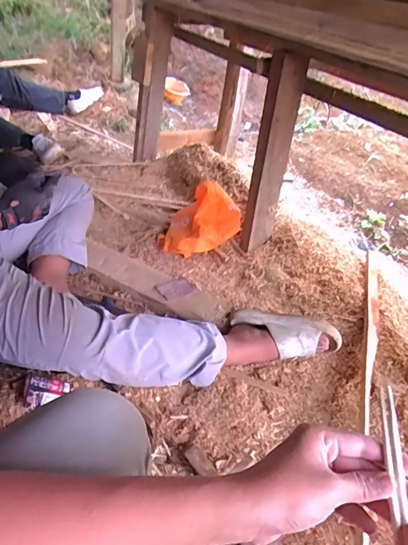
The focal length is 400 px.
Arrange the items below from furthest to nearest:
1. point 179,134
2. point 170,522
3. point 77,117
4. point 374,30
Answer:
point 77,117
point 179,134
point 374,30
point 170,522

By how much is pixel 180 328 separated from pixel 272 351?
24.9 centimetres

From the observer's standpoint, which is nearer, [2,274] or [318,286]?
[2,274]

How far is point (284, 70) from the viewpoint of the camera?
3.541 ft

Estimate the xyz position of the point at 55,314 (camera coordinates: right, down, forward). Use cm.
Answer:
(-30.4, 8.5, 82.5)

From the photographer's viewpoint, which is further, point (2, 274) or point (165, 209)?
point (165, 209)

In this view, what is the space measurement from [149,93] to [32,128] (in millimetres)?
932

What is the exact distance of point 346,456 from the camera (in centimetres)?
34.9

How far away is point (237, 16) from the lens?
4.336 feet

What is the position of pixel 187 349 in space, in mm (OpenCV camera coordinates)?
(-38, 179, 943)

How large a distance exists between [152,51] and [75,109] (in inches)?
39.25

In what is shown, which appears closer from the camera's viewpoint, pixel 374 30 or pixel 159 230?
pixel 374 30

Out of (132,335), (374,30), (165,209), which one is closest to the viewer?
(132,335)

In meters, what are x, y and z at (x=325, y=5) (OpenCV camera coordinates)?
(0.348, -0.761, 1.150)

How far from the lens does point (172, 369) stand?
0.925 m

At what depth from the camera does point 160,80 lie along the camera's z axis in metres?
1.692

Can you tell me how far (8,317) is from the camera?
31.62 inches

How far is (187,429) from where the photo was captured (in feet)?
2.772

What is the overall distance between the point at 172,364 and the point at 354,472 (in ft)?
2.020

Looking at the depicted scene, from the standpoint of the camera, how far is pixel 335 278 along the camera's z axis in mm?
1313

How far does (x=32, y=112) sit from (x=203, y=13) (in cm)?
129.3

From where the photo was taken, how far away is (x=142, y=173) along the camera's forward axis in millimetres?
1817

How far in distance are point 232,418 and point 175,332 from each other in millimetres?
227
